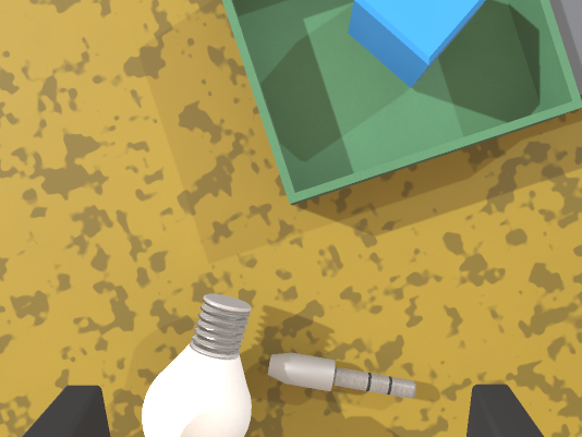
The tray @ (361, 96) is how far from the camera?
The tray @ (361, 96) sits about 17.7 centimetres away.
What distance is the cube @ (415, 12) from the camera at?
Close to 14.6 centimetres.
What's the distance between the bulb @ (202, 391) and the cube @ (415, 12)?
That's roughly 13.2 centimetres.
